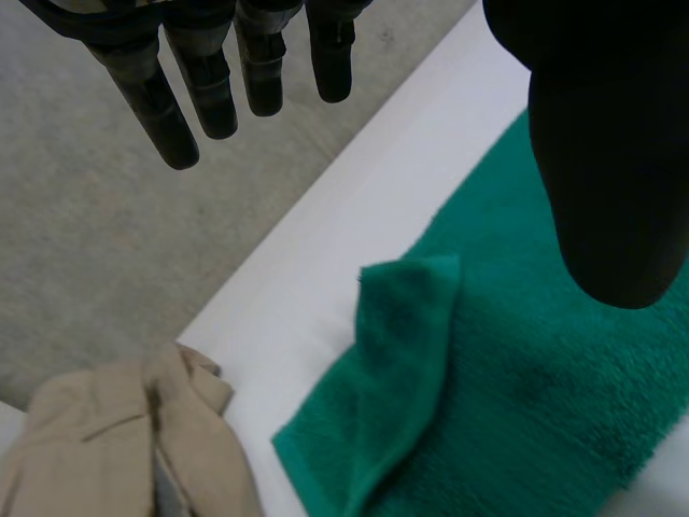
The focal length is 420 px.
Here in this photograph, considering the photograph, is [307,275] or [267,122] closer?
[307,275]

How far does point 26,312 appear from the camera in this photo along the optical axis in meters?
0.553

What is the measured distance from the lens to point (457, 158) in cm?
38.6

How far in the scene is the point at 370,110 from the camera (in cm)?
71.5

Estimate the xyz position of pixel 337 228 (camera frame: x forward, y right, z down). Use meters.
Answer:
(0.474, -0.009, -0.037)

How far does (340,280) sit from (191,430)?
17.5 centimetres

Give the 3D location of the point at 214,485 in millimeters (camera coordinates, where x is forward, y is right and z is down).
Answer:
(271, -85, 144)

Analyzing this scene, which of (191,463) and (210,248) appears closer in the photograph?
(191,463)

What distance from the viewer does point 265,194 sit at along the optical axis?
662mm

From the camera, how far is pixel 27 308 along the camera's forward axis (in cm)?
55.2

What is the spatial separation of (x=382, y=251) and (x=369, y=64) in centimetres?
46.4

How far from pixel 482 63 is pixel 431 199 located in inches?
9.90

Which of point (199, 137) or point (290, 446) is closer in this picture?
point (290, 446)

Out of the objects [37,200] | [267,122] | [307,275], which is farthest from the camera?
[267,122]

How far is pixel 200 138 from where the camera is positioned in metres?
0.608

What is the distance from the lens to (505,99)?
1.303 feet

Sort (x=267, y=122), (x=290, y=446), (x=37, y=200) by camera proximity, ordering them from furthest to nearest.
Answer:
(x=267, y=122) > (x=37, y=200) > (x=290, y=446)

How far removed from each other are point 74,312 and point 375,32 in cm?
62.8

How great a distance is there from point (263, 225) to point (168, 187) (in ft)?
0.486

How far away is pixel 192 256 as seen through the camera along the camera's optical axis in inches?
24.83

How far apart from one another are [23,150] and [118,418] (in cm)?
38.3

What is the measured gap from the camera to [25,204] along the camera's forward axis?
533 millimetres

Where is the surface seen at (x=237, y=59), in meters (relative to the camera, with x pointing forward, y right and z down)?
(0.611, -0.157, -0.294)
